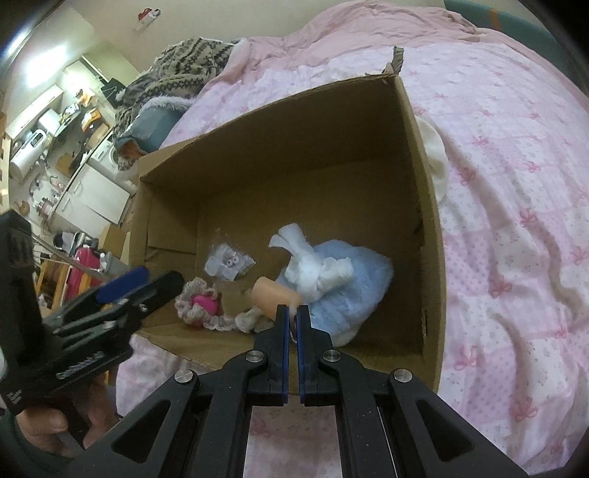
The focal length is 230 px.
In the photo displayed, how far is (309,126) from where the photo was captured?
155 mm

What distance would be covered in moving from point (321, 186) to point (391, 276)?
0.119m

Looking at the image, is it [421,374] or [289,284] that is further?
[289,284]

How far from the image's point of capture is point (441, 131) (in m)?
0.221

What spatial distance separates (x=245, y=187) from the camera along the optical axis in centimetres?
26.6

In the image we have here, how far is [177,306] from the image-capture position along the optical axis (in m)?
0.228

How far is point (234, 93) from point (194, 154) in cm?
59.1

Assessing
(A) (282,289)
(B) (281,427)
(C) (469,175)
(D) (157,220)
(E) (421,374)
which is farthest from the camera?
(D) (157,220)

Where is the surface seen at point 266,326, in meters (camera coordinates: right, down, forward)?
(-0.025, 0.068, 0.208)

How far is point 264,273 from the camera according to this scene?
0.782 ft

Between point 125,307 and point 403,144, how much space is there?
0.729 ft

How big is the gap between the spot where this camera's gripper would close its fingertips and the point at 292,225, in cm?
8.2

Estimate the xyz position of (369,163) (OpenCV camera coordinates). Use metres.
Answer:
(0.074, -0.088, 0.198)

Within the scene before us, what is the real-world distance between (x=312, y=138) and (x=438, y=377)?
18.7 cm

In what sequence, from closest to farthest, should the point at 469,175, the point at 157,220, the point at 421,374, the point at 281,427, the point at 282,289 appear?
the point at 421,374
the point at 282,289
the point at 281,427
the point at 469,175
the point at 157,220

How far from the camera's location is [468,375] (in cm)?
11.9

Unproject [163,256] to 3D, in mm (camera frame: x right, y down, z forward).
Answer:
(-161, 1, 250)

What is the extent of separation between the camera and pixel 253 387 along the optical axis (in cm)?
6.8

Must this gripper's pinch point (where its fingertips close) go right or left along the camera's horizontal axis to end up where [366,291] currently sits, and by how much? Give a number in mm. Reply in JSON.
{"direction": "right", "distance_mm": 47}

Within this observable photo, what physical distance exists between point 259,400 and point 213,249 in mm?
233

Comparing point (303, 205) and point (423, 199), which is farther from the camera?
point (303, 205)

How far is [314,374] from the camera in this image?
7.3 centimetres

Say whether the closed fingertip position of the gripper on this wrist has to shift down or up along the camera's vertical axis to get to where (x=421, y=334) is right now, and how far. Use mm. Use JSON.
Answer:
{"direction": "down", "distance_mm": 27}

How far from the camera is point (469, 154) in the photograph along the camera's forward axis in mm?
195

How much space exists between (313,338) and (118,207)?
2.923 m

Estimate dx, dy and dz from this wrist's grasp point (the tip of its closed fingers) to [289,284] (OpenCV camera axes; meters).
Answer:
(-0.004, -0.014, 0.045)
